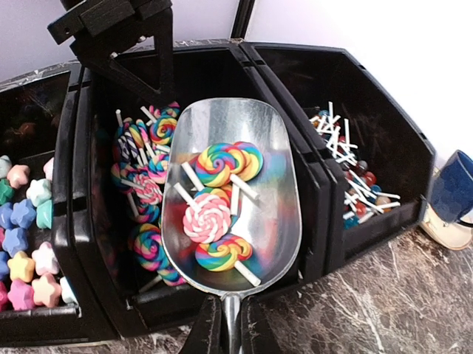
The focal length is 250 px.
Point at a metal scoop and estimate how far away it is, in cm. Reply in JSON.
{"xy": [268, 223], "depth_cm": 11.2}
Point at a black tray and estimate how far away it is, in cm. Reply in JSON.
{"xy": [306, 77], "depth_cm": 22.8}
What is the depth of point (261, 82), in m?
0.157
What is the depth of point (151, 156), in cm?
18.9
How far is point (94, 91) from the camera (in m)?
0.141
